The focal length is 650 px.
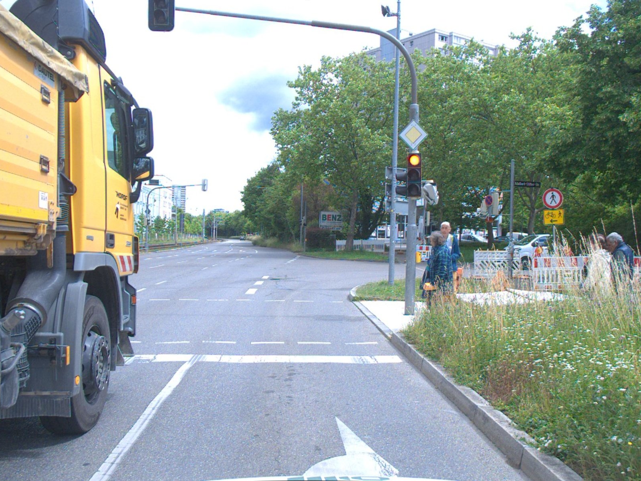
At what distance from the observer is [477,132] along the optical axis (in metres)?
46.9

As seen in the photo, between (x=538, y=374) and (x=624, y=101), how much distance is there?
53.3ft

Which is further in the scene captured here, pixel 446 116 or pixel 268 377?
pixel 446 116

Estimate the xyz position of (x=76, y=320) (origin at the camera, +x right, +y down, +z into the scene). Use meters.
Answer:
(-1.70, 0.53, 4.47)

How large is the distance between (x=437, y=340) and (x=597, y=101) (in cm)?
1530

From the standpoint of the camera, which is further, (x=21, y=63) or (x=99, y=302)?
(x=99, y=302)

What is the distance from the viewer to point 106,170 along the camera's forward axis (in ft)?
17.1

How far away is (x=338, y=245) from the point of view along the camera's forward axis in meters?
54.4

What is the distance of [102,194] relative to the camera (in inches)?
198

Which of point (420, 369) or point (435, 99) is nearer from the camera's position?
point (420, 369)

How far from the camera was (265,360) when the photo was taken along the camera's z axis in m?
8.35

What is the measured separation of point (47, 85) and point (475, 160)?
133 feet

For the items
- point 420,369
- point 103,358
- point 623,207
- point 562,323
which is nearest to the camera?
point 103,358

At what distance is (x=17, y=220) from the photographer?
334 centimetres

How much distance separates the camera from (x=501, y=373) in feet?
19.7

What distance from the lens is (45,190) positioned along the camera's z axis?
147 inches

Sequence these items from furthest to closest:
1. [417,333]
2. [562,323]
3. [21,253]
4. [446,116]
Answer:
[446,116] → [417,333] → [562,323] → [21,253]

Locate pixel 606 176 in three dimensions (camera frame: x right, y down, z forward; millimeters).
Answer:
(10628, -2277, 24283)

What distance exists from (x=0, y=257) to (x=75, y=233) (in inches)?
50.8

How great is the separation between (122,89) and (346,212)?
175ft

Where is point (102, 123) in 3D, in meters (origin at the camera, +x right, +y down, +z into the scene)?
(-1.74, -0.89, 5.12)

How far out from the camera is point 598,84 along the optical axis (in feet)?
64.8

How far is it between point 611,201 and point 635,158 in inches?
212
